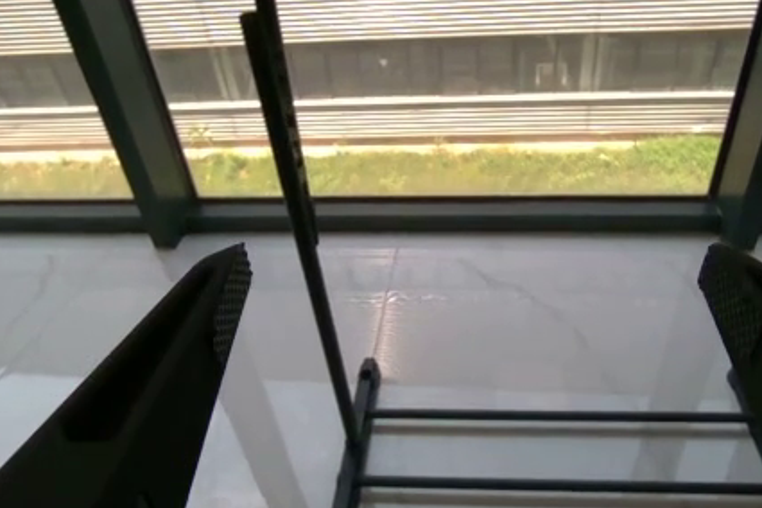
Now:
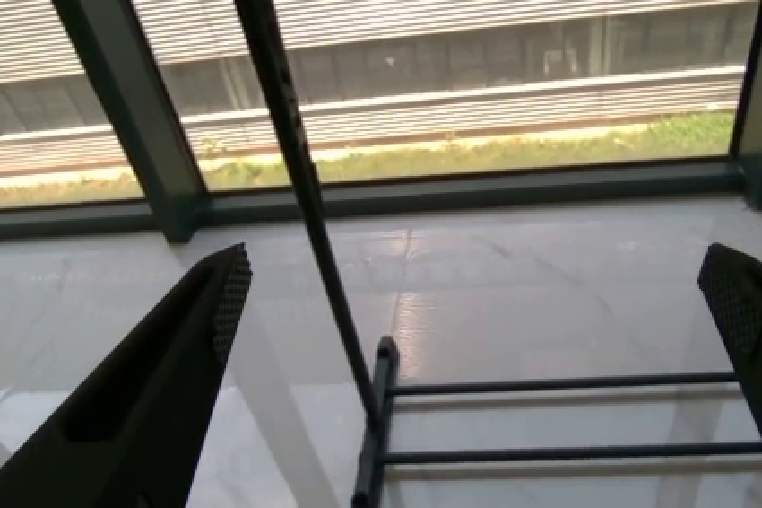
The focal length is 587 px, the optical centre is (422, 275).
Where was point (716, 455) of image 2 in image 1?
[675, 493]
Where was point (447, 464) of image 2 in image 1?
[421, 486]
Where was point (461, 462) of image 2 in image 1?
[435, 485]
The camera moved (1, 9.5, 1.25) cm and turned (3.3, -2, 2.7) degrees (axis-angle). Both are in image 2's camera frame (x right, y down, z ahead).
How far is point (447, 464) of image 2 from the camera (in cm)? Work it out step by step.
Same point in image 1: (421, 486)
Lens distortion: small
Without the rotation = (421, 486) rotated by (-3.3, 2, -2.7) degrees = (453, 525)
Parallax in y = 525 − 464 = 61 px
Pixels from centre = 525 − 275 = 250 px
Depth = (focal length × move down − pixels from centre × move ahead) ÷ parallax = (587 × 9.5 − 250 × 1.25) ÷ 61 = (5576.5 − 312.5) ÷ 61 = 5264 ÷ 61 = 86.3 cm
